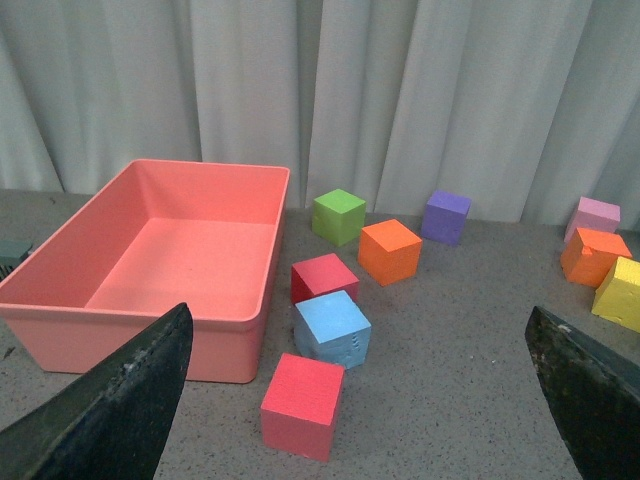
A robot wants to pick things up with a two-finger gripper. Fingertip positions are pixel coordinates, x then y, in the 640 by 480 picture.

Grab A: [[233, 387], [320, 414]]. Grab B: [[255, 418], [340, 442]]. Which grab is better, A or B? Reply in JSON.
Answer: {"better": "B", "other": "finger_hits_object"}

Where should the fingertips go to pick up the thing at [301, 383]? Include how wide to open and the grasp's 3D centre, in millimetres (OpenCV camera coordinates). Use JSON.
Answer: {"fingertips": [[254, 405], [348, 425]], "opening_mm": 85, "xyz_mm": [-16, 149, 350]}

